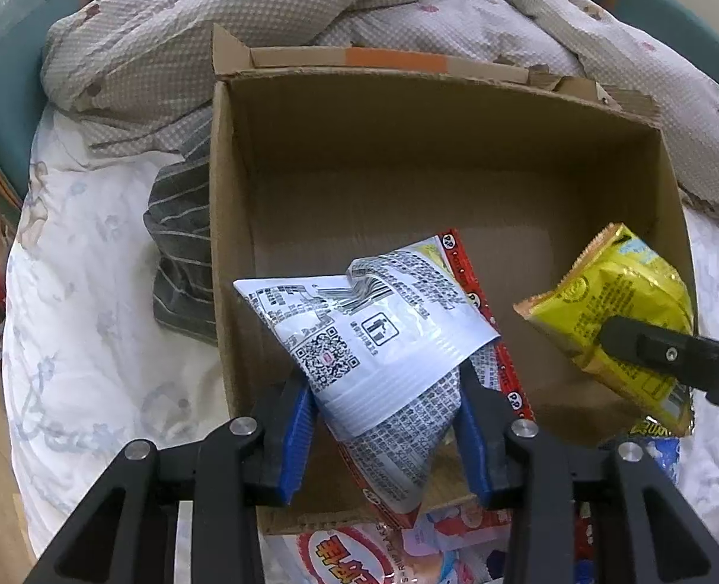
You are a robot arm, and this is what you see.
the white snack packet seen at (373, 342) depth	10 centimetres
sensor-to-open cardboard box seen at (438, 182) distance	24 centimetres
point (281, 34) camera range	28 centimetres
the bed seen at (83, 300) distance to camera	24 centimetres
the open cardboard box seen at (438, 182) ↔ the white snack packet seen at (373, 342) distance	18 centimetres
